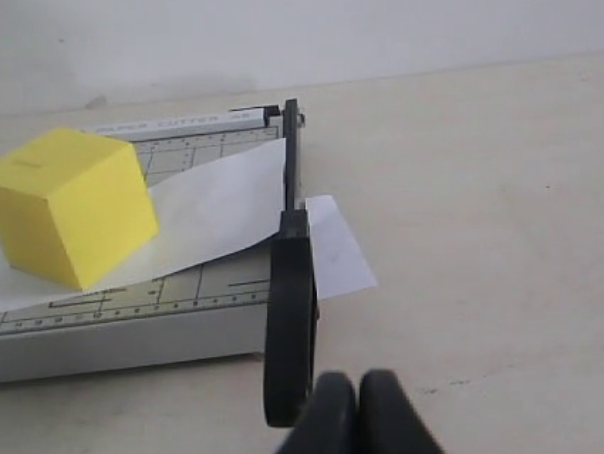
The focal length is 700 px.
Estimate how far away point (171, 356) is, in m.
0.37
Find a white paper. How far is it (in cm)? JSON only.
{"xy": [219, 207], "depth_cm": 43.5}
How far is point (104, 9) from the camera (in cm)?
62.7
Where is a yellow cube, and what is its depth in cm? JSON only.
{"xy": [66, 199], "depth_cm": 35.9}
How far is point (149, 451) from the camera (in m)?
0.34
